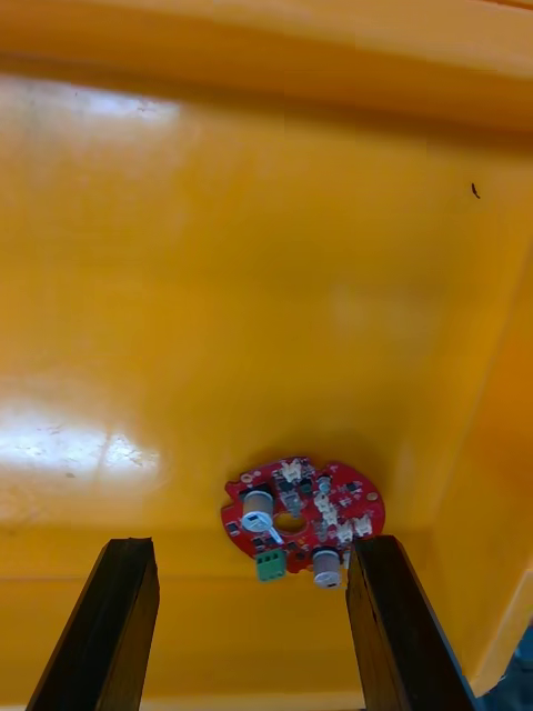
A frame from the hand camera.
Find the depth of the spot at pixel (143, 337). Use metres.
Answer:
About 0.203 metres.
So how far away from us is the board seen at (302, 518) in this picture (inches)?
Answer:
About 9.7 inches.
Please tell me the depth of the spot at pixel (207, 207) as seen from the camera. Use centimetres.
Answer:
About 18.2 centimetres.
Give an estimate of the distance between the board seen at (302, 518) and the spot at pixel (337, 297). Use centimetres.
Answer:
About 12.8 centimetres.
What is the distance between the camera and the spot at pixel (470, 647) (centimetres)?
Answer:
About 23.1 centimetres.
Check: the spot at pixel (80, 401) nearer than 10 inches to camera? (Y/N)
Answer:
Y.
